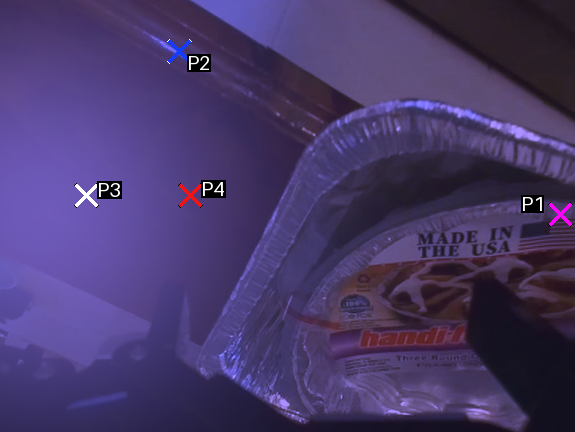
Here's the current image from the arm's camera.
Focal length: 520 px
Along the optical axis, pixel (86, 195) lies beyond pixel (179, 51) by 8.4 centimetres.
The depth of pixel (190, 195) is 32.3 centimetres.
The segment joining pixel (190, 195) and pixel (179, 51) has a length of 9.5 centimetres.
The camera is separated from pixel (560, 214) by 23.1 centimetres.
